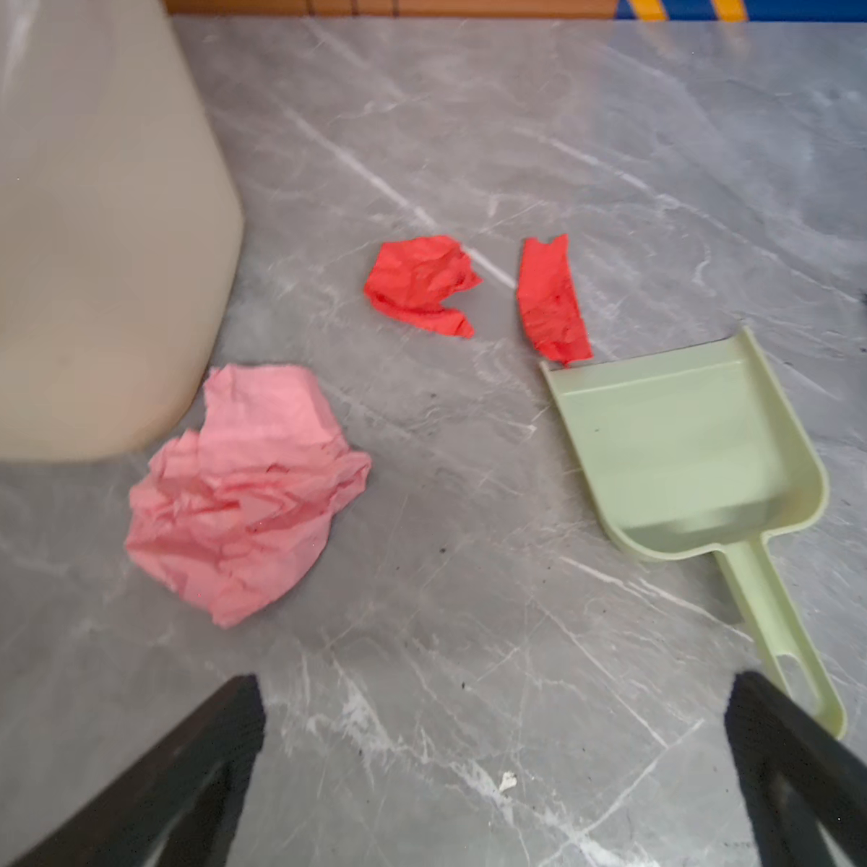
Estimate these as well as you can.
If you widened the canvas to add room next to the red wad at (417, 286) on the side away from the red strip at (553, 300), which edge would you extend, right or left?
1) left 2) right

1)

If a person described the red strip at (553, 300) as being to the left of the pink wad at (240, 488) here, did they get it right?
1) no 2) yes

1)

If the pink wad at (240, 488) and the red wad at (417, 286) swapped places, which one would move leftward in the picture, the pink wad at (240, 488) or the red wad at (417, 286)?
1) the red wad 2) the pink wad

1)

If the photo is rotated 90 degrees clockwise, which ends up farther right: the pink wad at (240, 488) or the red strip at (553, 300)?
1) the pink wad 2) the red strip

2)

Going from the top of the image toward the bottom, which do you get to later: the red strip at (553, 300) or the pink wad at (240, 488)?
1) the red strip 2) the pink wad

2)

